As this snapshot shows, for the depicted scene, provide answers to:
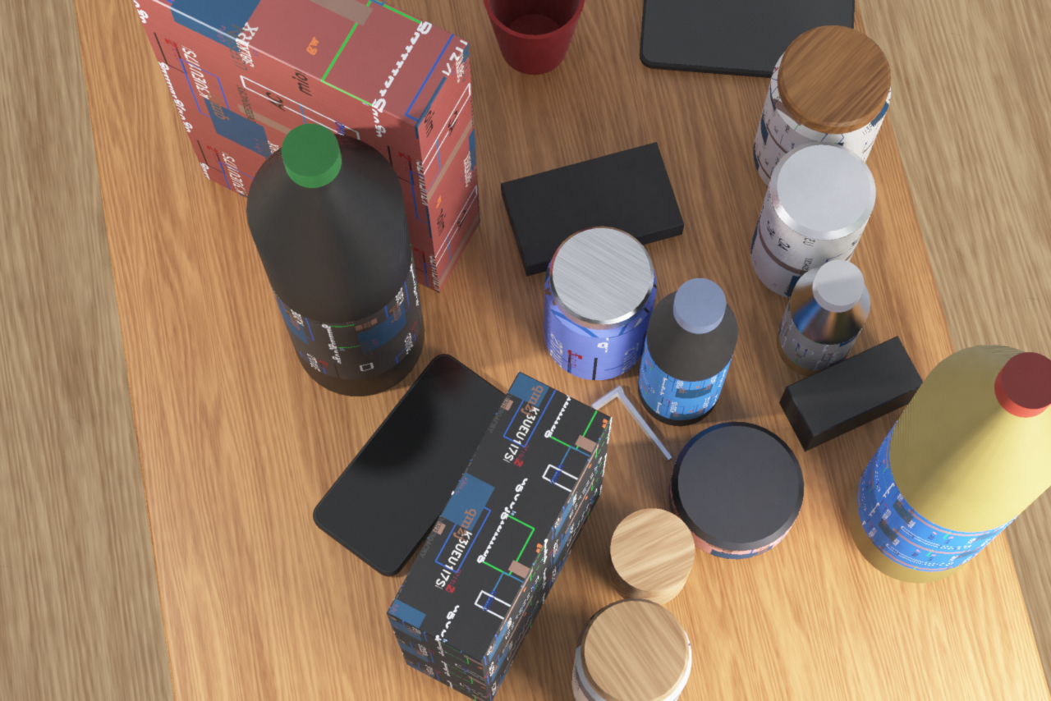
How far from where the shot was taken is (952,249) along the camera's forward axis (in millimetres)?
2341

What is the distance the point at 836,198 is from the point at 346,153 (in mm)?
330

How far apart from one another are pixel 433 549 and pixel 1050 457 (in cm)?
33.5

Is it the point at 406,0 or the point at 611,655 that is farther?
the point at 406,0

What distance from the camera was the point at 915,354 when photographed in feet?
4.310

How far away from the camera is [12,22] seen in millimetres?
2434

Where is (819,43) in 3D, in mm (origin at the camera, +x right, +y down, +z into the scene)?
(185, -194, 1239)

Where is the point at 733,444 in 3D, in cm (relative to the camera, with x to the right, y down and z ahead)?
(13.4, 6.0, 125.9)

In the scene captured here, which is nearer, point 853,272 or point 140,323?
point 853,272

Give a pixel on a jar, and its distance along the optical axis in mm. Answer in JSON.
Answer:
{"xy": [823, 96], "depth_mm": 1228}

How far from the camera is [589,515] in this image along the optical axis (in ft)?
4.202

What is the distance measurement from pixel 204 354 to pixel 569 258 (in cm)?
27.1

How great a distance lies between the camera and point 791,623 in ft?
4.132

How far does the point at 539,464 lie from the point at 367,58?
9.59 inches

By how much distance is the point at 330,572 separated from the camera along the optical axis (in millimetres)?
1270

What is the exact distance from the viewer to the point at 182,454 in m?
1.294

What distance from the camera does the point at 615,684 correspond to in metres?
1.120

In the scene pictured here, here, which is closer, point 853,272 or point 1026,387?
point 1026,387
